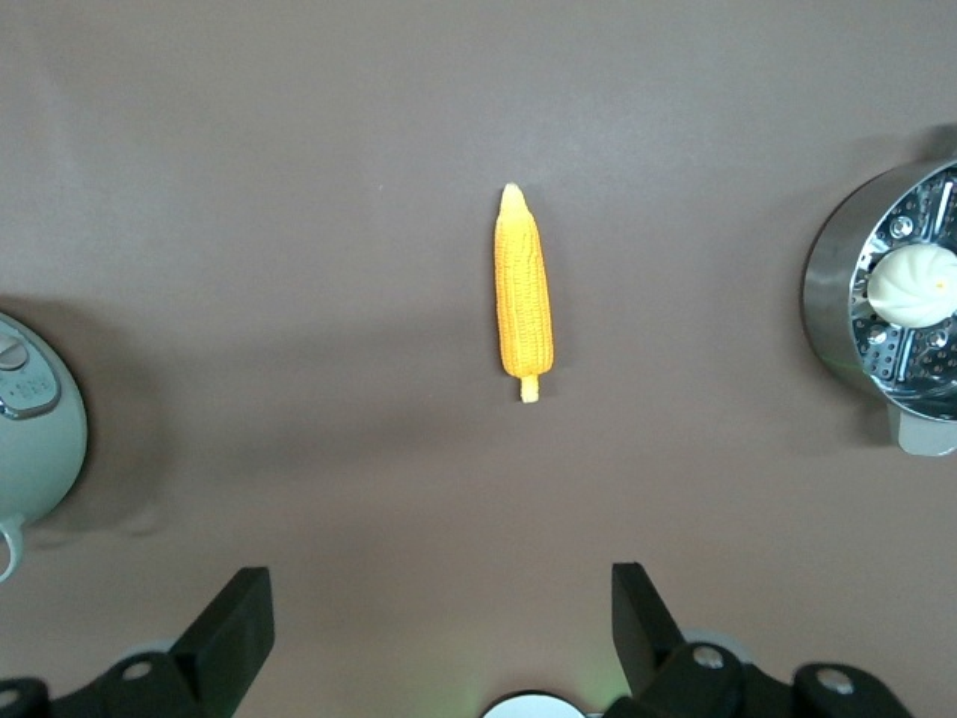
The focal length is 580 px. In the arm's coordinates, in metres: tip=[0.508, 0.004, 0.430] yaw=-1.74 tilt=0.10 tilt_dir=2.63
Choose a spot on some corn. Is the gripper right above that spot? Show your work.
Corn: pixel (524, 307)
Going straight down, the gripper lands at: (482, 329)
Offset right in the image ≈ 0.041 m
Offset up in the image ≈ 0.026 m
Image right, in the arm's axes = (cos(yaw), sin(yaw)) = (cos(-1.74), sin(-1.74)) = (-0.168, -0.986)
Image up, in the arm's axes = (-sin(yaw), cos(yaw)) = (0.986, -0.168)
Move = offset right × image right + offset up × image up = 0.041 × (-0.168, -0.986) + 0.026 × (0.986, -0.168) = (0.019, -0.045) m
Target = tip + move = (0.508, 0.004) + (0.019, -0.045) = (0.527, -0.041) m
Distance to move = √(0.019² + (-0.045)²) = 0.049 m
Lined up (within 0.02 m)? 0.049 ≥ 0.02, so no
